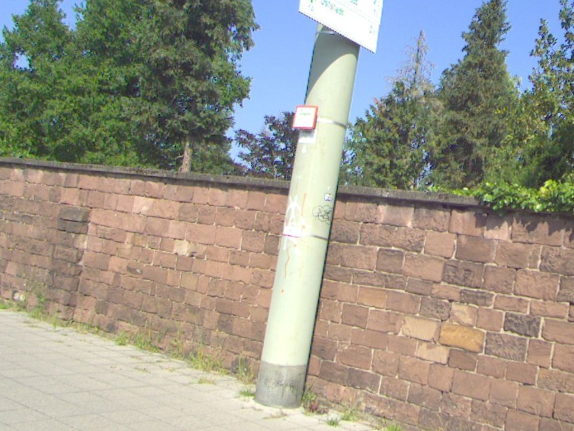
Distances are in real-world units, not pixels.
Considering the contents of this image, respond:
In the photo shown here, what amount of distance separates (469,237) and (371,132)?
834 inches

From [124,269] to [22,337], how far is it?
49.5 inches

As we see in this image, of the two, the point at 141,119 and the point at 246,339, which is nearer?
the point at 246,339

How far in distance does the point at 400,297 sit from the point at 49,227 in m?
5.65

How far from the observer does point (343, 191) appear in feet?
20.3

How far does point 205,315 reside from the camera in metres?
7.35

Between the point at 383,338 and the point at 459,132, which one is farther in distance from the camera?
the point at 459,132

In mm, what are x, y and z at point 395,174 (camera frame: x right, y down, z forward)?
(4213, -1539, 25921)

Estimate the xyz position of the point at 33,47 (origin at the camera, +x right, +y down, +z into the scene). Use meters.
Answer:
(-13.46, -8.75, 41.01)

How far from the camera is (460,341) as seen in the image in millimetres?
5238

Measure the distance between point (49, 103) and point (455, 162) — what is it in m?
20.9

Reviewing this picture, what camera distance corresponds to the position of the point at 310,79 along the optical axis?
6.07 metres

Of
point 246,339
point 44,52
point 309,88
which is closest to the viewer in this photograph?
point 309,88

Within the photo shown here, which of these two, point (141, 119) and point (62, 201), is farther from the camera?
point (141, 119)

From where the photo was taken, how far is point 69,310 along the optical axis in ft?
29.3

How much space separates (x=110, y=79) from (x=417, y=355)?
118 ft

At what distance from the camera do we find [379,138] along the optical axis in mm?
27344

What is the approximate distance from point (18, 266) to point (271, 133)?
57436 millimetres

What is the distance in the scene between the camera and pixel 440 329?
535cm

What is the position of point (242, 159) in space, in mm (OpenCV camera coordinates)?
(-3951, -5015, 65840)

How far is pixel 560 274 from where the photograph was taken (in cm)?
473

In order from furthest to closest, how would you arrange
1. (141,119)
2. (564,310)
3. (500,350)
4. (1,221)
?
(141,119) → (1,221) → (500,350) → (564,310)

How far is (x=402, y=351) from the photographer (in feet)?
18.4
